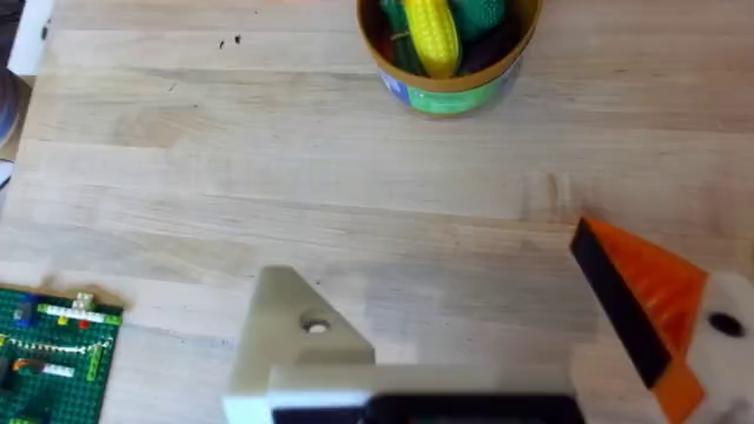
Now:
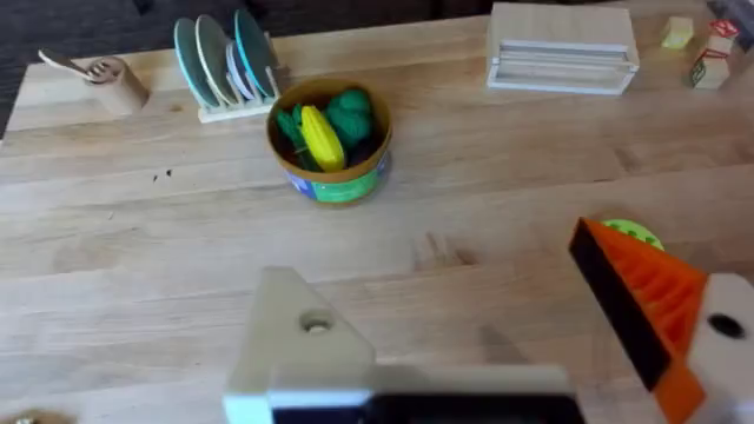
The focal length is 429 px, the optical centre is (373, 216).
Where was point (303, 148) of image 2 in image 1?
[403, 33]
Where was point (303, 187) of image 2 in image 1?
[395, 89]
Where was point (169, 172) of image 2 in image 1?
[237, 38]
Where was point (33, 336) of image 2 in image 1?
[93, 209]
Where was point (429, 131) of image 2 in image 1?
[585, 22]
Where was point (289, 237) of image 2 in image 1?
[369, 147]
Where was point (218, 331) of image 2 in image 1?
[276, 245]
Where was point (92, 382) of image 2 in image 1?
[147, 271]
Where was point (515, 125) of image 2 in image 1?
[724, 29]
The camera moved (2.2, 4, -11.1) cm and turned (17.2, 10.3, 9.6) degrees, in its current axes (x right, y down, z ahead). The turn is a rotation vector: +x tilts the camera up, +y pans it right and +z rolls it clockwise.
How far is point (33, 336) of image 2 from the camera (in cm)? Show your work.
Match in image 1: (93, 209)
Lens distortion: small
Corrected for the turn = (93, 209) rotated by (-17.2, -10.3, -9.6) degrees = (-42, 417)
Parallax in y = 417 - 336 = 81 px
Pixels from centre = 417 - 216 = 201 px
Depth = (focal length · move down - pixels from centre · move ahead) / parallax = (429 · 4 - 201 · (-11.1)) / 81 = (1716 - (-2231.1)) / 81 = 3947.1 / 81 = 48.7 cm
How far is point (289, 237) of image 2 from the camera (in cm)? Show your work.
Match in image 1: (369, 147)
Lens distortion: small
Corrected for the turn = (369, 147) rotated by (-17.2, -10.3, -9.6) degrees = (290, 285)
Parallax in y = 285 - 237 = 48 px
Pixels from centre = 285 - 216 = 69 px
Depth = (focal length · move down - pixels from centre · move ahead) / parallax = (429 · 4 - 69 · (-11.1)) / 48 = (1716 - (-765.9)) / 48 = 2481.9 / 48 = 51.7 cm
